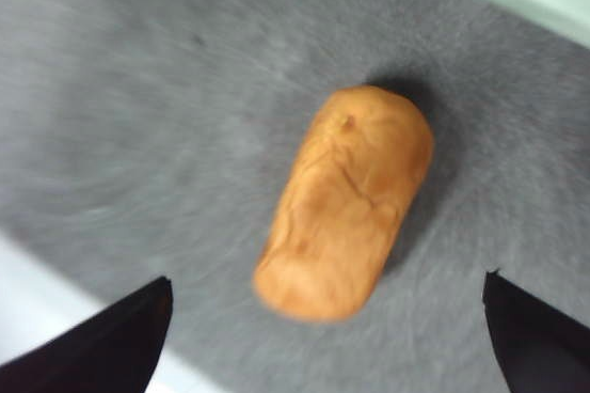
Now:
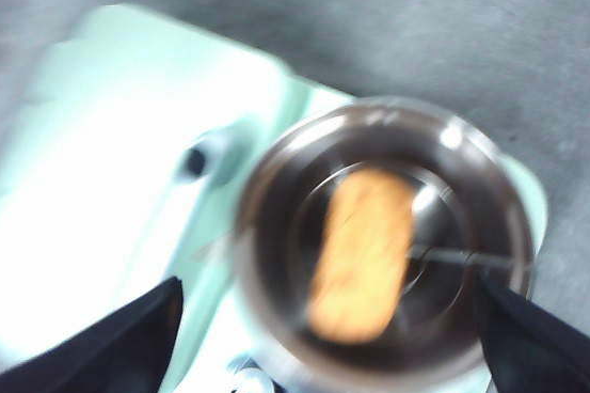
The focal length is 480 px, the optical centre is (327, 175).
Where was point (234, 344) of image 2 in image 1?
out of view
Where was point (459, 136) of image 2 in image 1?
out of view
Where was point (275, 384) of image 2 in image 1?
out of view
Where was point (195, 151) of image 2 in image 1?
out of view
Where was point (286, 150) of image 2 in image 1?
out of view
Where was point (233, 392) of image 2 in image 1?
out of view
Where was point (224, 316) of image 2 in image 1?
out of view
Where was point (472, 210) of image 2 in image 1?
out of view
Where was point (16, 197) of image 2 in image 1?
out of view
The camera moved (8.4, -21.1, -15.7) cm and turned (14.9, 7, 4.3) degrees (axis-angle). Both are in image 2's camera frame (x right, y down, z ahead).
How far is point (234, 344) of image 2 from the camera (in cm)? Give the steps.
Match in image 1: out of view, so can't triangulate
Depth by eye ≈ 32.4 cm
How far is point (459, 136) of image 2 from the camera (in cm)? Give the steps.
Match in image 1: out of view, so can't triangulate
Depth by eye ≈ 23.3 cm
